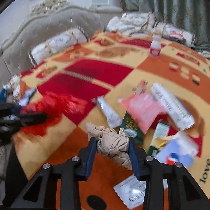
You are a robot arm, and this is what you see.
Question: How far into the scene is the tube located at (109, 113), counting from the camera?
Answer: ~7.5 in

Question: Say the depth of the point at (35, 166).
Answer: ~5.6 in

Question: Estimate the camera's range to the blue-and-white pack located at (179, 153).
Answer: ~3.4 in

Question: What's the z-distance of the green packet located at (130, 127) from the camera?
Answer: ~6.6 in

